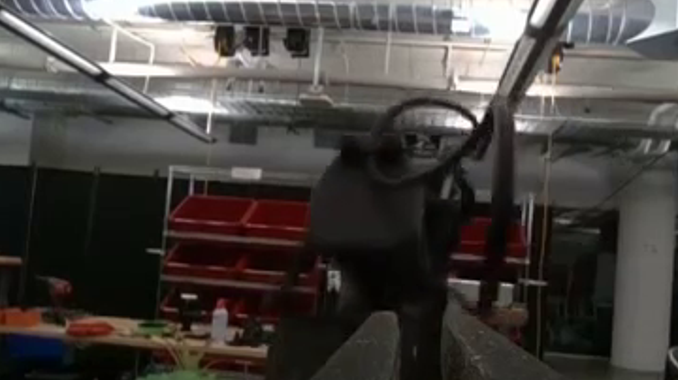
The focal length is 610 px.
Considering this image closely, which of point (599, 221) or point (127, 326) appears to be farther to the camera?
point (599, 221)

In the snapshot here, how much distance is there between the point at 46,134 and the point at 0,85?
46.9 centimetres

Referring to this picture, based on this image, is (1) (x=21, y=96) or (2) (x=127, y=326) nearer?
(2) (x=127, y=326)

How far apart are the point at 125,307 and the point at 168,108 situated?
1.859m

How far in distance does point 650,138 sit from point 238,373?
12.666ft

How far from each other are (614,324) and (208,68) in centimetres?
366.3

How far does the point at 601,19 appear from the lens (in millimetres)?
3437

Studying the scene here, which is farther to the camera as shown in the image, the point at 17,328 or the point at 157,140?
the point at 157,140

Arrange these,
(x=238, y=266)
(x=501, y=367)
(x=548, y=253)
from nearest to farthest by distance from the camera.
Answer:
(x=501, y=367)
(x=238, y=266)
(x=548, y=253)

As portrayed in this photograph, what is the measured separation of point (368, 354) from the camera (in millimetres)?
83

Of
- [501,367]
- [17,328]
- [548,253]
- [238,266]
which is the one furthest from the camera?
[548,253]

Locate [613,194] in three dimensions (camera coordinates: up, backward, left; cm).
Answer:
(-3.8, -488.6, -225.6)

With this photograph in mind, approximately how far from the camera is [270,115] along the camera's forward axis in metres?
4.949

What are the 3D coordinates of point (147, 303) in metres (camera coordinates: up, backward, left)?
(-0.680, -3.644, 1.127)

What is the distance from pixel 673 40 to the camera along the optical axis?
345.3 cm

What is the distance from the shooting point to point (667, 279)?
4648 millimetres

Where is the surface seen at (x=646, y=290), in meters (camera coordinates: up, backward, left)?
(-0.797, -4.638, -2.447)

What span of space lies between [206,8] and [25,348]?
6.860 ft

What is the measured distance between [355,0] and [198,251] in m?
1.701

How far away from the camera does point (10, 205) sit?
12.904 ft

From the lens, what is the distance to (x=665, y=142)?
4831mm

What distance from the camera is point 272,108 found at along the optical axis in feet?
16.073

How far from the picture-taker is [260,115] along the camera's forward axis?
4.939 metres
